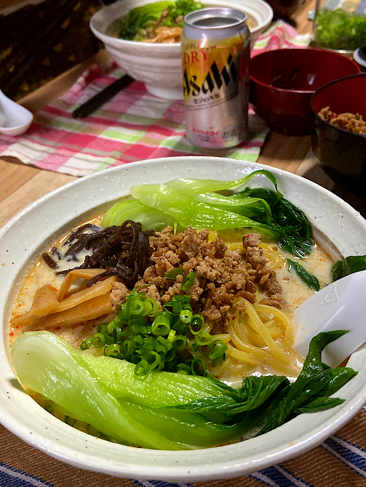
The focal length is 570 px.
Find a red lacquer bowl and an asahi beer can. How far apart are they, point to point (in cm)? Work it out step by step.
Red lacquer bowl: pixel (293, 85), depth: about 58.2 cm
Asahi beer can: pixel (216, 77), depth: about 48.2 cm
Gap in the image plane: about 8.7 cm
Depth gap = 58.2 - 48.2 = 10.0 cm
Distance = sqrt(gap in the image plane^2 + depth gap^2) = sqrt(8.7^2 + 10.0^2) = 13.3 cm
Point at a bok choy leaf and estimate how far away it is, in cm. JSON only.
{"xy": [78, 389], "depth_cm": 32.0}
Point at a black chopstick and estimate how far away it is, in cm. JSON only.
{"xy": [102, 97], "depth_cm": 63.4}
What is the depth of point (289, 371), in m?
0.34
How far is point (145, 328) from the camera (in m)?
0.34
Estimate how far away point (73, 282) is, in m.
0.39
